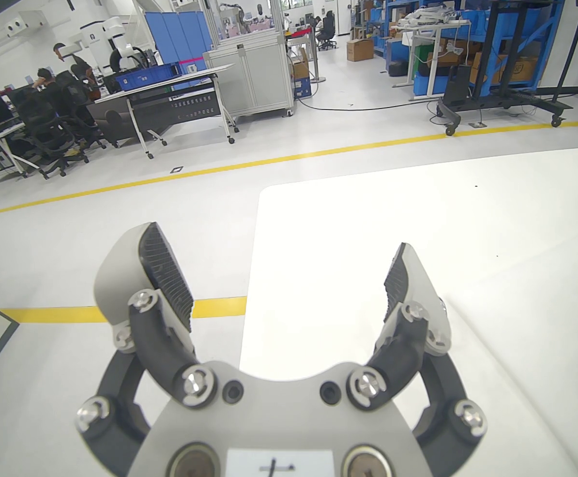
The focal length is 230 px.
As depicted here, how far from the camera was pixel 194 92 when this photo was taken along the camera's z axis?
2422 mm

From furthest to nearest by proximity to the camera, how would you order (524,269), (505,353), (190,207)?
1. (190,207)
2. (524,269)
3. (505,353)

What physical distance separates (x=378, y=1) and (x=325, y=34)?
7.023ft

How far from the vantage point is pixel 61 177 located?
288.5 centimetres

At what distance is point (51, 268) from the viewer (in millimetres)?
1576

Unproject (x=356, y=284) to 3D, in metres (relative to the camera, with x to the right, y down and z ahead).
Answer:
(0.092, 0.063, 0.316)

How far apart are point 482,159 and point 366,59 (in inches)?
244.57

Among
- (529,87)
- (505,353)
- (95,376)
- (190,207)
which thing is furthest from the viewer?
(529,87)

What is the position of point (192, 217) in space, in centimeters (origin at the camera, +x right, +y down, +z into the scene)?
(-73.4, -15.8, 173.3)

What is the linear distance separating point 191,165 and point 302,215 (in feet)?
7.738

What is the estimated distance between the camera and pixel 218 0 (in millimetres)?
2366

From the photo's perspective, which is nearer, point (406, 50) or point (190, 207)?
point (190, 207)

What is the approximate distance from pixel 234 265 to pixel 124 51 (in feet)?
11.467

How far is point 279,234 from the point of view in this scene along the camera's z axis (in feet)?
1.322

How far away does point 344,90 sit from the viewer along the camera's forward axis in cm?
335.5

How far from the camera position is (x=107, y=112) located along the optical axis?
289.9cm

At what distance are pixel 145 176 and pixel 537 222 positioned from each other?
9.527ft

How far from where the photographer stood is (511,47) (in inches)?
67.69

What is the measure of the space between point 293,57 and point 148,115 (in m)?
2.280

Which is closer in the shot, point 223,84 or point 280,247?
point 280,247

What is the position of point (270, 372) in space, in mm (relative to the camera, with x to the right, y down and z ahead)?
(-21, 152, 261)

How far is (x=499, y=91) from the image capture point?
1975mm

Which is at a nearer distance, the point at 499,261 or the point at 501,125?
the point at 499,261
